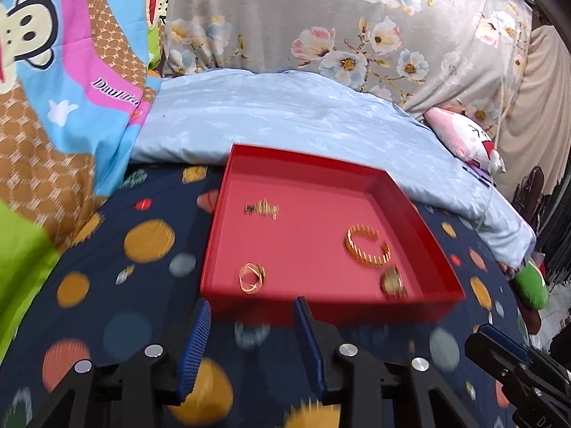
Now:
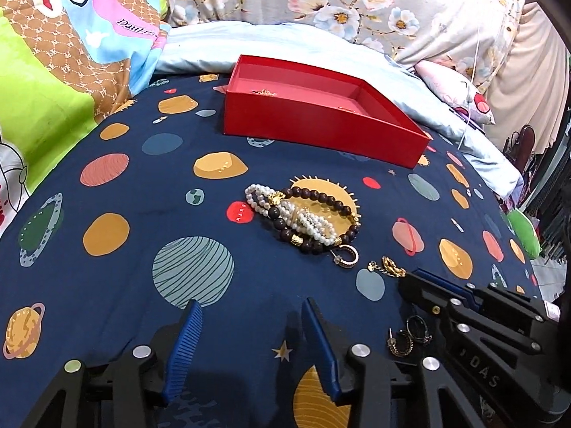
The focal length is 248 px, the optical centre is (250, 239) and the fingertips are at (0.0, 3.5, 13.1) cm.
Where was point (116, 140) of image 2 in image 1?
[74, 311]
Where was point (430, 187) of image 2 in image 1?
[451, 347]
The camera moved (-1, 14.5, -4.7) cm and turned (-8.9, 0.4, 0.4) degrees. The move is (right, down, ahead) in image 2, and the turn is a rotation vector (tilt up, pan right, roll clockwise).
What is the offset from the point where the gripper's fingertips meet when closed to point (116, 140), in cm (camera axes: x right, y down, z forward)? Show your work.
Same point in image 1: (74, 311)
Lens distortion: too large to triangulate
Estimated depth ≈ 22.4 cm
Right of the camera ≈ -14.5 cm
Down from the camera ≈ -10.7 cm
From the fingertips = (right, down, depth) − fingertips = (-14.5, -10.7, 22.4) − (0.0, 3.5, 13.1) = (-14.5, -14.2, 9.3) cm
Between the fingers? no
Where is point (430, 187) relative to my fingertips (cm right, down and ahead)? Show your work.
Same point in image 1: (451, 347)
Lens distortion: too large to triangulate
Estimated depth ≈ 24.3 cm
Right of the camera ≈ 22.3 cm
Down from the camera ≈ -6.4 cm
From the fingertips = (right, down, depth) − fingertips = (22.3, -6.4, 24.3) − (0.0, 3.5, 13.1) = (22.3, -9.9, 11.2) cm
Between the fingers? no
